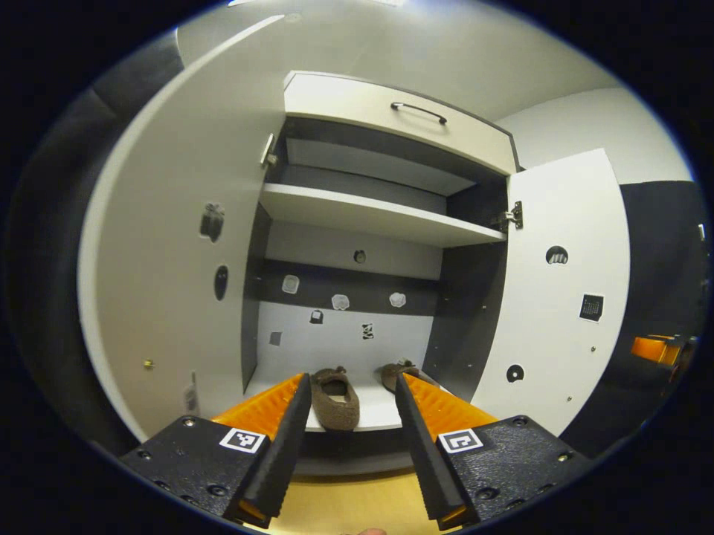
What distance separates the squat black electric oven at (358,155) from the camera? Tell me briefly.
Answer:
I don't see any squat black electric oven in this image.
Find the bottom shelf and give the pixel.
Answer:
(370,420)
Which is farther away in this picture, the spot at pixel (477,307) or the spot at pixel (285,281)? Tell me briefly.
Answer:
The spot at pixel (285,281) lies farther out.
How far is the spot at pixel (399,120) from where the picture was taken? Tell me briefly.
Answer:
I'd estimate 342 mm.
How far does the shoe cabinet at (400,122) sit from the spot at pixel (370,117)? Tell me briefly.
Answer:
Roughly 55 mm.
